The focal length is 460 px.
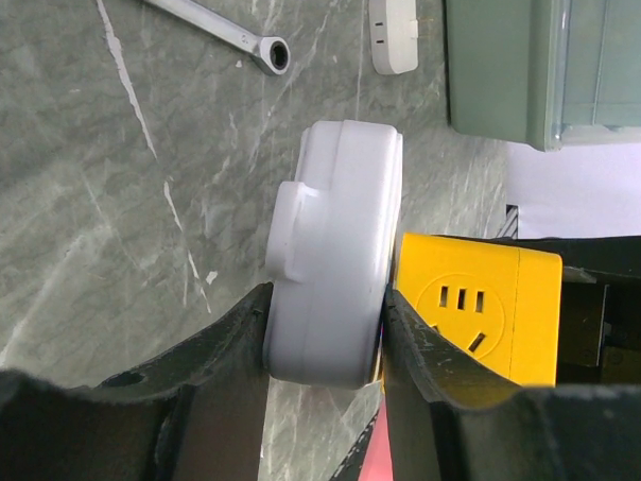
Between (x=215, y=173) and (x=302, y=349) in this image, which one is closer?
(x=302, y=349)

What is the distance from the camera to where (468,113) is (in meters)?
0.48

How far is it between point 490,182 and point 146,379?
67.3 cm

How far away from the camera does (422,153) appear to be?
0.47m

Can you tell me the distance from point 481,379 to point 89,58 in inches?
7.91

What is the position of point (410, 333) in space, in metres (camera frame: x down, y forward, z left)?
(0.020, 0.099, -0.020)

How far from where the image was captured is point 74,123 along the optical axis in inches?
7.77

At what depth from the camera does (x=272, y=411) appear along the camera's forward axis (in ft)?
1.10

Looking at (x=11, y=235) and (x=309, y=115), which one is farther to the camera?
(x=309, y=115)

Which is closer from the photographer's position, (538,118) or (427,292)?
(427,292)

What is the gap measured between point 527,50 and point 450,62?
84mm

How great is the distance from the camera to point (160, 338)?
0.814 ft

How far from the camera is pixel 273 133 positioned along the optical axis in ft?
0.96

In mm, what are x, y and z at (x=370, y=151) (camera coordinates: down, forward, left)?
(-25, 130, -15)

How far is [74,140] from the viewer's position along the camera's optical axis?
7.82 inches

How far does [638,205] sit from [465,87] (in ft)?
1.40

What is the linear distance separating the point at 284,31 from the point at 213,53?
0.198 feet

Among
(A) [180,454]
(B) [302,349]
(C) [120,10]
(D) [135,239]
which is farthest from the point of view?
(D) [135,239]

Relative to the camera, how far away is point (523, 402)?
0.04 meters

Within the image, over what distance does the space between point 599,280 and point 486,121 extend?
31.2 centimetres

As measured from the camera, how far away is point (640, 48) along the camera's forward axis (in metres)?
0.37

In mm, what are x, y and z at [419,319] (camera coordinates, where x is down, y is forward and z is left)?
(19, 111, -25)

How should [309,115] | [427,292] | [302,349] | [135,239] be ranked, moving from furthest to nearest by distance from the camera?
[309,115]
[135,239]
[427,292]
[302,349]
